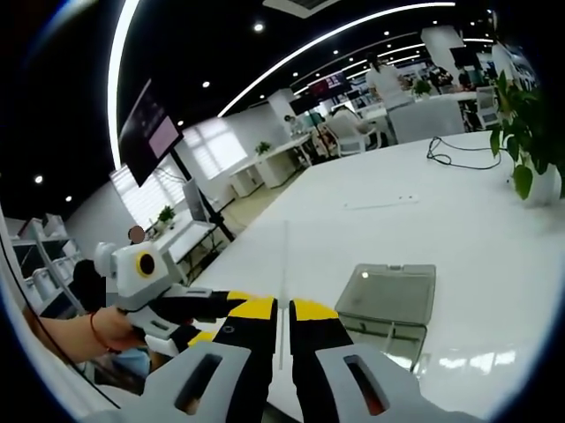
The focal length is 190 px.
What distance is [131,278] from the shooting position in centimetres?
13.0

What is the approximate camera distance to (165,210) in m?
2.768

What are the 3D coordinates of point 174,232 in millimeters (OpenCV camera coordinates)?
(-1323, 198, 2005)

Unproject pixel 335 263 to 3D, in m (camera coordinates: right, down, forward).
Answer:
(0.123, 0.114, 0.422)

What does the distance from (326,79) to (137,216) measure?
4.969m

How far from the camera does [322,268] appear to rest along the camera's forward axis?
0.430 metres

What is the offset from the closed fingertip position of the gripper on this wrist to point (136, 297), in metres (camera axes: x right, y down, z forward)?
(-0.150, 0.019, 0.005)

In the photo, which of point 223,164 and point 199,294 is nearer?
point 199,294

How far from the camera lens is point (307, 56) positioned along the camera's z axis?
3.907 metres

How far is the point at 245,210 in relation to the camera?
3.989 metres

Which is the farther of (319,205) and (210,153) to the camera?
(210,153)

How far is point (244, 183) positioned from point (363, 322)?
16.093 ft

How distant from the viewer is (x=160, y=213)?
2737mm

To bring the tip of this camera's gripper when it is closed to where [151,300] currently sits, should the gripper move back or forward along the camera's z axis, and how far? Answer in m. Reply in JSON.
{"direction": "forward", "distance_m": 0.025}

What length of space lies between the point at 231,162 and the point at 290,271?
5.445 metres

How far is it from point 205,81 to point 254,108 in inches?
115.63

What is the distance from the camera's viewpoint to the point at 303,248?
54.2cm

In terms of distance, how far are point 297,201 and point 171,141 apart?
628mm

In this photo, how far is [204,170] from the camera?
485.3cm

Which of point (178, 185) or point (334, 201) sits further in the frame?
point (178, 185)

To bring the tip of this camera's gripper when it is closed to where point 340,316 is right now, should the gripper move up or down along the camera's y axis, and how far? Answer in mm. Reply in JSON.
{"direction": "down", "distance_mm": 105}

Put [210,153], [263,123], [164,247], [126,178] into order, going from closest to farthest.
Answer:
1. [164,247]
2. [126,178]
3. [210,153]
4. [263,123]

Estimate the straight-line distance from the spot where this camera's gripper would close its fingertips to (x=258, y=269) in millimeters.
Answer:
453

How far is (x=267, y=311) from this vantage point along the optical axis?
89 mm

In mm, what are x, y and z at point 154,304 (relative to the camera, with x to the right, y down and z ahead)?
(-142, 98, 153)

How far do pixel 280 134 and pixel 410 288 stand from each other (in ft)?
22.862

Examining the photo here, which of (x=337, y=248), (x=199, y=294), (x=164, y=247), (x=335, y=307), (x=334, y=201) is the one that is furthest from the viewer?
(x=164, y=247)
